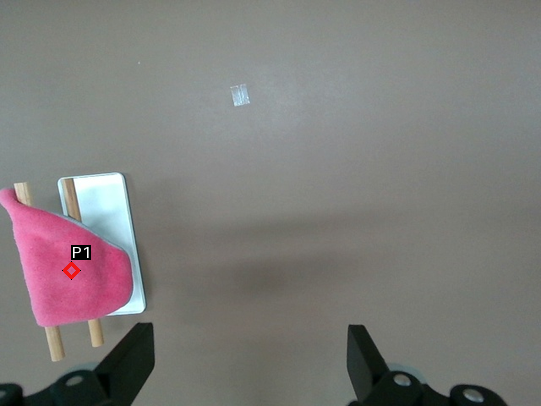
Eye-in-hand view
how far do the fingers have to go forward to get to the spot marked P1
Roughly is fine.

254 millimeters

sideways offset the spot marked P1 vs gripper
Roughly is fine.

left by 251 millimeters

